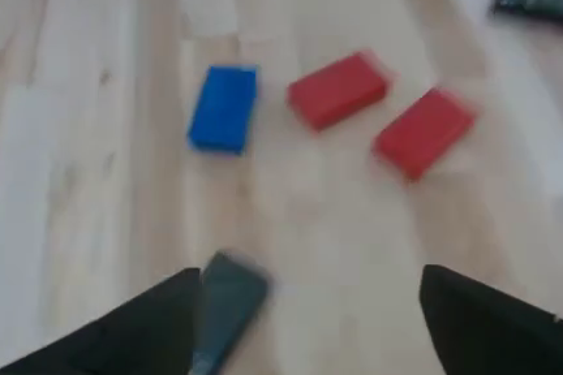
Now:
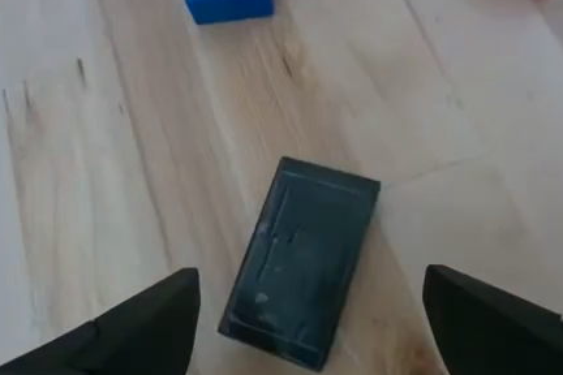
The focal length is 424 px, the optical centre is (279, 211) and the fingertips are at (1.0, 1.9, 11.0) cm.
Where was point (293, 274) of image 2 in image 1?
[211, 322]
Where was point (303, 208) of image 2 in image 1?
[218, 286]
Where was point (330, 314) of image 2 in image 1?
[221, 354]
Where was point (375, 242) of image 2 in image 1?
[261, 320]
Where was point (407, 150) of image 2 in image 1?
[298, 263]
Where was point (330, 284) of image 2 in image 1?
[225, 336]
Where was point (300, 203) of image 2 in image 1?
[217, 282]
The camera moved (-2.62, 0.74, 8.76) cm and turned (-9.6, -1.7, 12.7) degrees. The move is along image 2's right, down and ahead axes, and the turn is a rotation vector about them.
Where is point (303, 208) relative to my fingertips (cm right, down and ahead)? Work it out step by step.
In image 1: (218, 286)
Lens distortion: small
Corrected for the turn = (218, 286) rotated by (9.6, 1.7, -12.7) degrees = (241, 225)
Shift in x = 241 - 303 = -62 px
Pixels from centre = 241 - 279 = -38 px
Depth = (focal length × move right - pixels from centre × move ahead) / shift = (424 × (-2.62) - (-38) × 8.76) / (-62) = (-1110.88 - (-332.88)) / (-62) = -778 / (-62) = 12.5 cm
Right of the camera = (x - centre x) × depth / focal length = (303 - 279) × 12.5 / 424 = 0.7 cm
Down from the camera = (y - centre y) × depth / focal length = (208 - 211) × 12.5 / 424 = -0.1 cm
Offset = (right, down, depth) - fingertips = (0.7, -0.1, 12.5) - (1.0, 1.9, 11.0) = (-0.3, -2.0, 1.5) cm
Would closing now pinch that exact spot? no
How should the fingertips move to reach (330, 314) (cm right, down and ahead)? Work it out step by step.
In image 1: (221, 354)
Lens distortion: small
Corrected for the turn = (221, 354) rotated by (9.6, 1.7, -12.7) degrees = (260, 286)
Shift in x = 260 - 330 = -70 px
Pixels from centre = 260 - 279 = -19 px
Depth = (focal length × move right - pixels from centre × move ahead) / shift = (424 × (-2.62) - (-19) × 8.76) / (-70) = (-1110.88 - (-166.44)) / (-70) = -944.44 / (-70) = 13.5 cm
Right of the camera = (x - centre x) × depth / focal length = (330 - 279) × 13.5 / 424 = 1.6 cm
Down from the camera = (y - centre y) × depth / focal length = (314 - 211) × 13.5 / 424 = 3.3 cm
Offset = (right, down, depth) - fingertips = (1.6, 3.3, 13.5) - (1.0, 1.9, 11.0) = (0.6, 1.4, 2.5) cm
Would closing now pinch that exact spot? no
